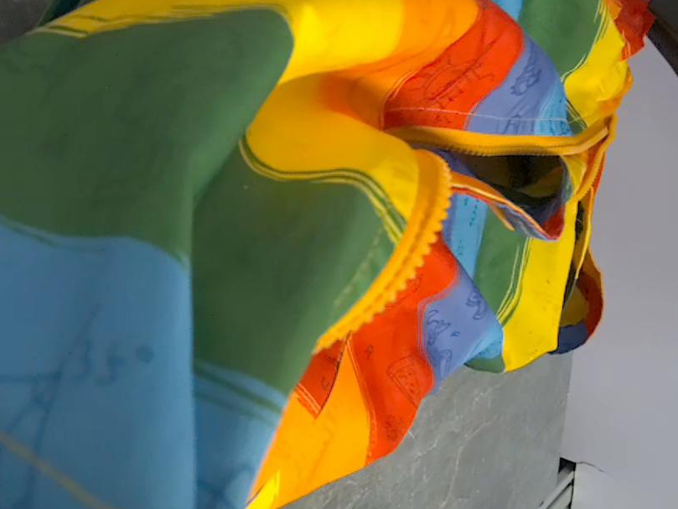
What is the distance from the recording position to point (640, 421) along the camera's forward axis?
2.614ft

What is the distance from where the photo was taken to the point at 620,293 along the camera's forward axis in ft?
2.573

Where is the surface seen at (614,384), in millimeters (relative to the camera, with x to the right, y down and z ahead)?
(299, 137, 801)

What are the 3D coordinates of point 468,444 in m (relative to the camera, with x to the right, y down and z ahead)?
(0.094, 0.143, 0.529)

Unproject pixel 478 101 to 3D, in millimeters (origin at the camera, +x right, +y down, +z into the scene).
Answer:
(49, -56, 240)

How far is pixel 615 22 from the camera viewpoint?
1.236 feet

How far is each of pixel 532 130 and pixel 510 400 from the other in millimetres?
376

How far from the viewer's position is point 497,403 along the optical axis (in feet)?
1.881

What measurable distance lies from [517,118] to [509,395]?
1.249 ft

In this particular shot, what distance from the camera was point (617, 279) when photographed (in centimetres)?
78.3

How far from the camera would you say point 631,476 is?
31.95 inches

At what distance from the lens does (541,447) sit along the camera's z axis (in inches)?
27.91

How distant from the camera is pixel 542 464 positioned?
28.28 inches

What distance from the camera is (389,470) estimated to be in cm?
41.6
